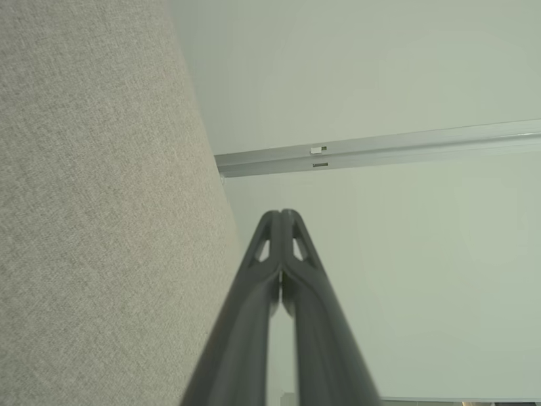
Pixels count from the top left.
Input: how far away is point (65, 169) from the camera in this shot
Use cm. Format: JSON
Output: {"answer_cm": 18.0}
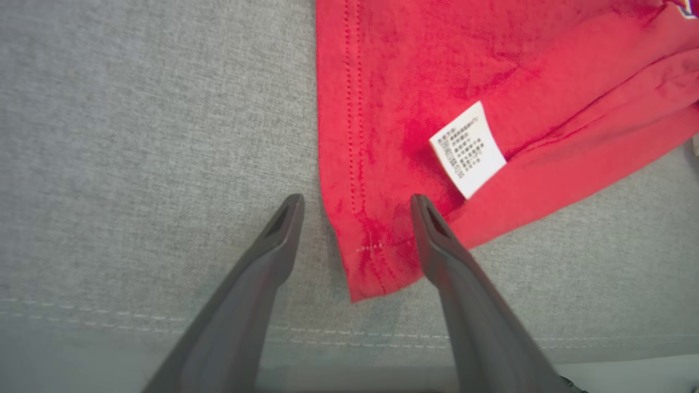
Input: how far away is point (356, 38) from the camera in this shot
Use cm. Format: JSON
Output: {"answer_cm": 10.8}
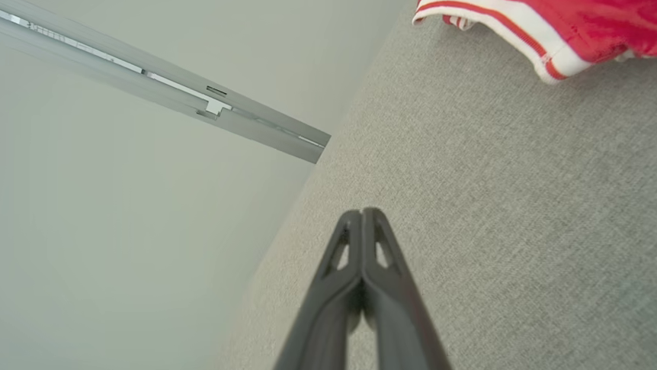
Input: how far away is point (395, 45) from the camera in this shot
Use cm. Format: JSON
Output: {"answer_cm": 35.9}
